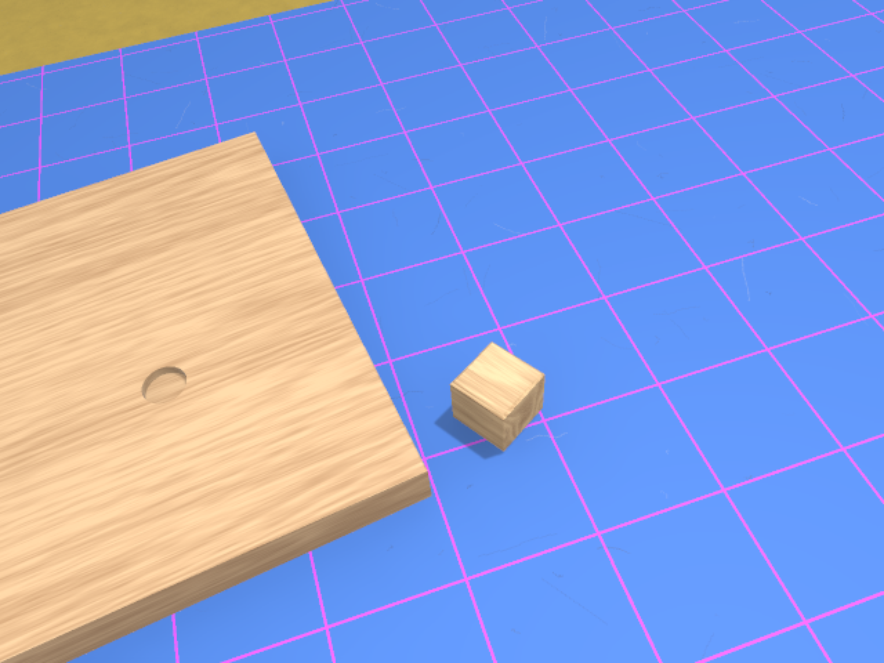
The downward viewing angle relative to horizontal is 52°.
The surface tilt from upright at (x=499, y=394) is 90°.
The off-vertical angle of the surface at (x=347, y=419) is 90°.
